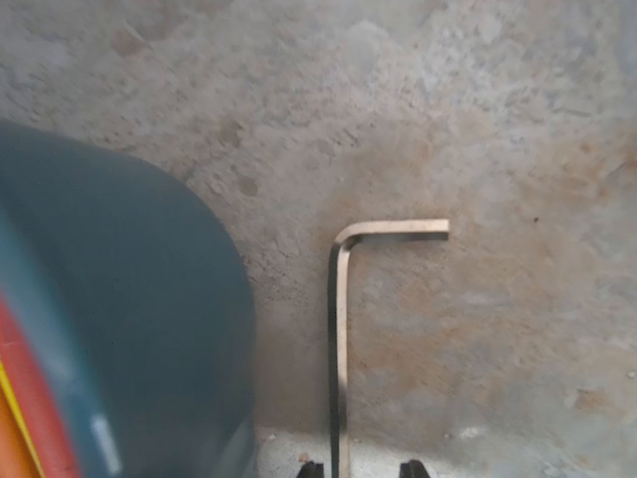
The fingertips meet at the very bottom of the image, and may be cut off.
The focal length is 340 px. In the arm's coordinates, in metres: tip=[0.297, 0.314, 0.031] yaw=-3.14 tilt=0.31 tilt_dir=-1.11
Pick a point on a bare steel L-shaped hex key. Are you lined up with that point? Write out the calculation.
Bare steel L-shaped hex key: pixel (338, 352)
Spot straight below the gripper: (370, 440)
Gap right in the image: about -0.010 m
Gap up in the image: about 0.027 m
Image right, in the arm's axes = (cos(yaw), sin(yaw)) = (cos(-3.14), sin(-3.14)) = (-1.000, -0.002)
Image up, in the arm's axes = (-sin(yaw), cos(yaw)) = (0.002, -1.000)
Move = gap right * image right + gap up * image up = -0.010 * (-1.000, -0.002) + 0.027 * (0.002, -1.000) = (0.010, -0.027) m
Goal = tip + move = (0.297, 0.314) + (0.010, -0.027) = (0.307, 0.287) m
Distance to move = sqrt(0.010^2 + (-0.027)^2) = 0.029 m
Lined up (within 0.02 m)? 0.029 >= 0.02, so no
